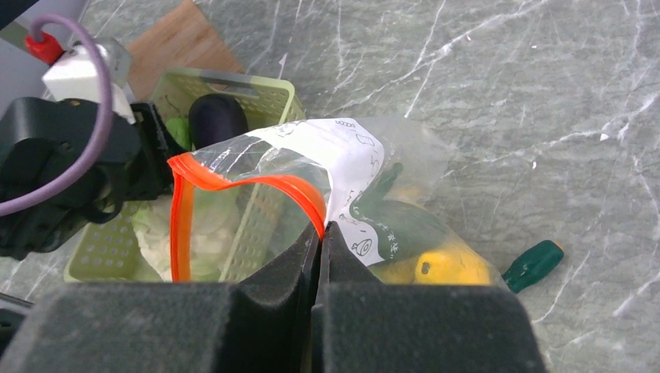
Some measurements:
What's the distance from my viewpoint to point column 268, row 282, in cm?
8.0
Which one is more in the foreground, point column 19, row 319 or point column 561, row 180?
point column 561, row 180
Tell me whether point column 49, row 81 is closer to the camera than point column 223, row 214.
Yep.
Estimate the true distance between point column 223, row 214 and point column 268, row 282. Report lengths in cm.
31.1
